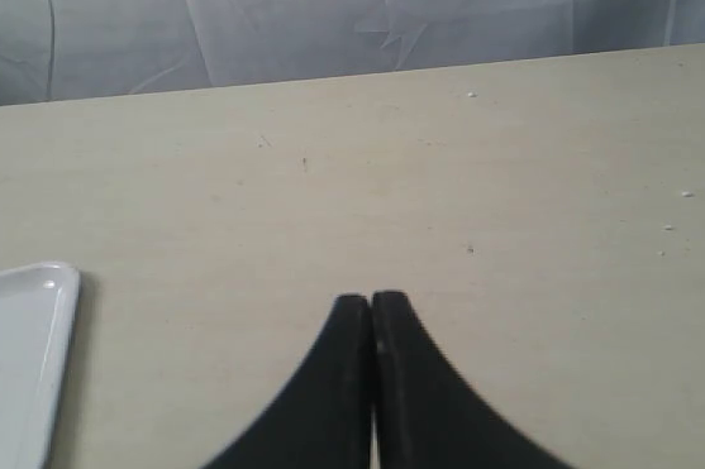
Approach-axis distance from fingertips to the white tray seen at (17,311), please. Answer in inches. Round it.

10

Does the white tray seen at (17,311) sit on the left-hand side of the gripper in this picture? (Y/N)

Y

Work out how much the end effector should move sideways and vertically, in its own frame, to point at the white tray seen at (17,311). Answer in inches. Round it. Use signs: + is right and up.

[-9, -6]

